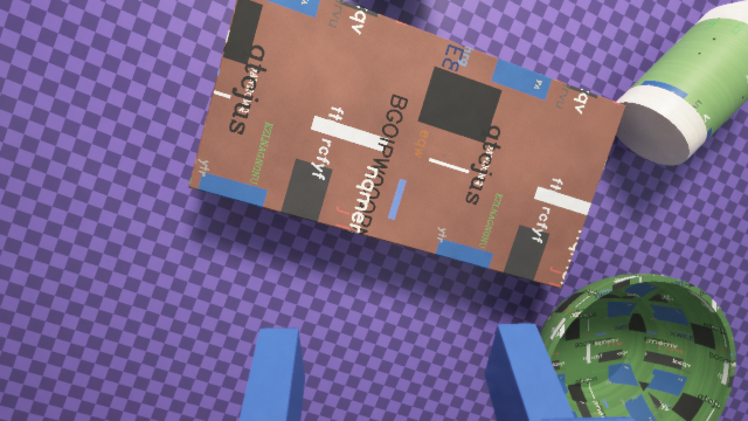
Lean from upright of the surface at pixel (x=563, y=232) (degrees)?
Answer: Approximately 90 deg
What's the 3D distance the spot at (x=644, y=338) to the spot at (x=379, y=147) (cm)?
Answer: Approximately 25.6 centimetres
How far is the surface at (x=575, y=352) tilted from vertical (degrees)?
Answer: Approximately 90 deg
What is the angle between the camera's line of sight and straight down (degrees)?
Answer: Approximately 12 deg
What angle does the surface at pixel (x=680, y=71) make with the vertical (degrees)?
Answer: Approximately 36 deg
